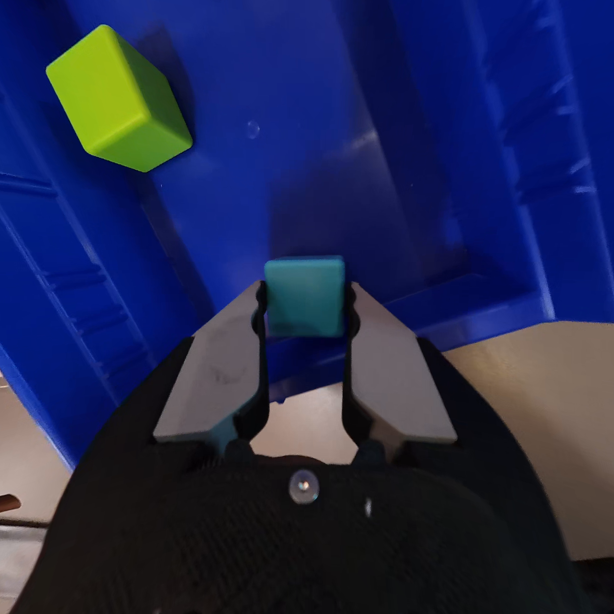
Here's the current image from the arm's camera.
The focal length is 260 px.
Relative to the camera, the point at (x=138, y=23) sits at a depth of 0.151 metres.
The straight-line distance between the teal cube located at (x=305, y=297) and the blue box located at (x=332, y=116) is 0.106 metres.
The straight-line distance between the point at (x=25, y=258) and the lime green cube located at (x=116, y=99) is 0.084 metres.
The estimated depth of the blue box located at (x=332, y=116) from the camera is 0.147 metres.
The point at (x=377, y=406) is at a depth of 0.069 metres.
From the lens, the lime green cube located at (x=116, y=99) is about 0.122 metres away.
From the viewpoint of this photo, the point at (x=25, y=258) is 0.111 metres away.
Of the point at (x=274, y=324) and the point at (x=245, y=409), the shallower in depth is the point at (x=245, y=409).
